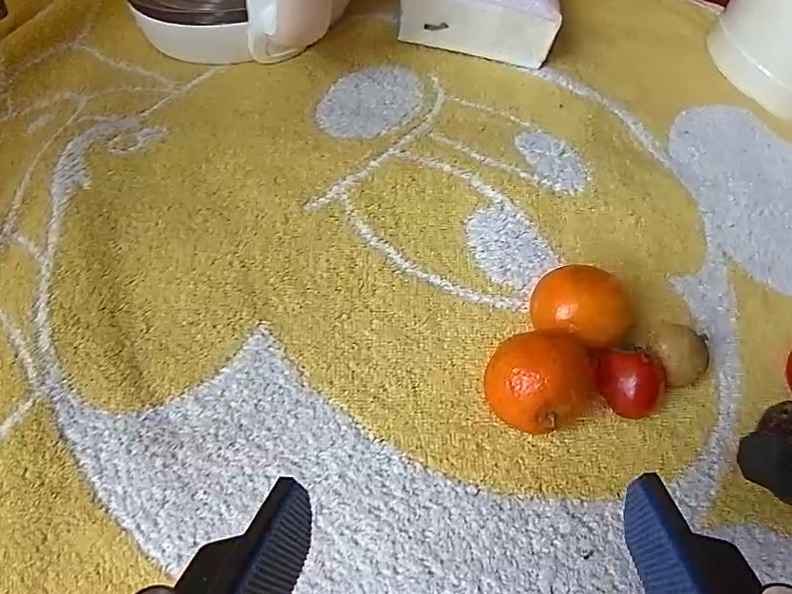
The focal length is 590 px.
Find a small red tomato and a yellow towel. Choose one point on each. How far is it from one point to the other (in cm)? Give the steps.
Small red tomato: pixel (628, 377), depth ≈ 22.1 cm
Yellow towel: pixel (132, 287), depth ≈ 21.3 cm
Gap in the image plane ≈ 20.4 cm
Depth gap = 22.1 - 21.3 = 0.8 cm
Distance = √(gap in the image plane² + depth gap²) = √(20.4² + 0.8²) = 20.4 cm
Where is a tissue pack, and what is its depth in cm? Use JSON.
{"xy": [497, 12], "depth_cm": 30.4}
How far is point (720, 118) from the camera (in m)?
0.356
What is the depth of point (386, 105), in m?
0.292
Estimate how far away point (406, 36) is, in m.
0.321
